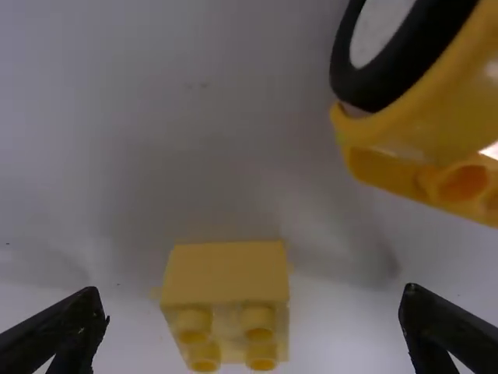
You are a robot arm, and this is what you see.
Measured in the wrist cam image, the small yellow brick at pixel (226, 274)'s vertical distance from the end effector's aim line is 0.019 m up.
The side offset from the fingertips to the small yellow brick works out to 0.007 m to the left.
The camera sees the small yellow brick at a depth of 0.079 m.
